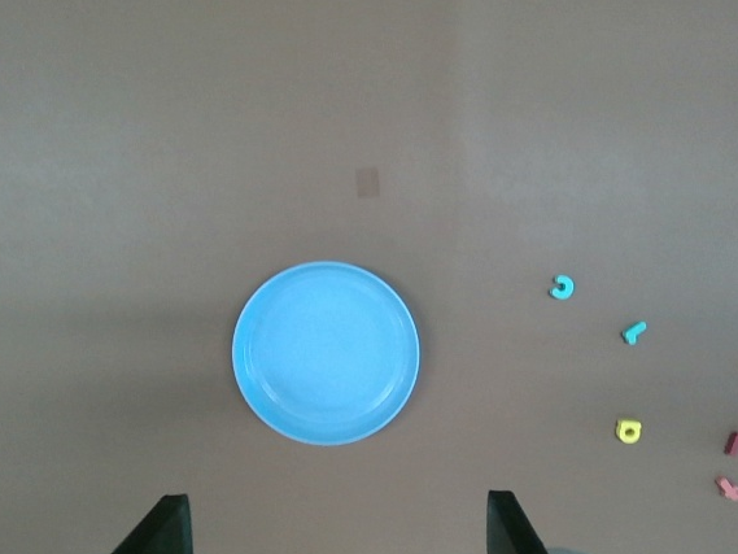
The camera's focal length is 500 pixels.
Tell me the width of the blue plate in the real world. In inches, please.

7.8 in

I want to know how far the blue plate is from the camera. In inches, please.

21.8 in

